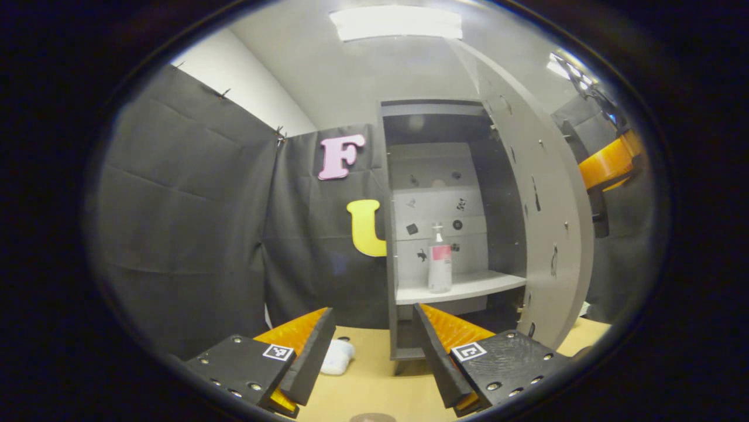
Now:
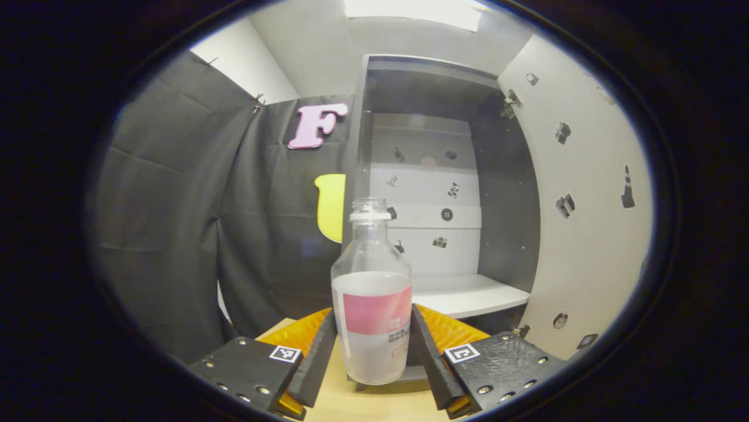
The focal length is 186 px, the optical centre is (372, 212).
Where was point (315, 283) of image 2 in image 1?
[357, 292]
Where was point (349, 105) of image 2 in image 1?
[365, 136]
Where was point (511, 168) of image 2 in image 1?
[501, 183]
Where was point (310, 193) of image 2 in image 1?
[344, 217]
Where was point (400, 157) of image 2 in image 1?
[415, 182]
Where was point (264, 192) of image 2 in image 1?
[303, 218]
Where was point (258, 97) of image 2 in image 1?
[279, 130]
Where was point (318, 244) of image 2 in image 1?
[356, 259]
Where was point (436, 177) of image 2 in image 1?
[446, 196]
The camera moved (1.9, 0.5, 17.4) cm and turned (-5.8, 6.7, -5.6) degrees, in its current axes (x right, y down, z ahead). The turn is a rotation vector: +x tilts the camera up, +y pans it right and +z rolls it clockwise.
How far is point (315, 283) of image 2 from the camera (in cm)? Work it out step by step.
Match in image 1: (357, 292)
Lens distortion: too large to triangulate
Estimated depth ≈ 78.7 cm
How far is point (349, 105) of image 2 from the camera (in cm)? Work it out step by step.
Match in image 1: (365, 136)
Lens distortion: too large to triangulate
Estimated depth ≈ 99.7 cm
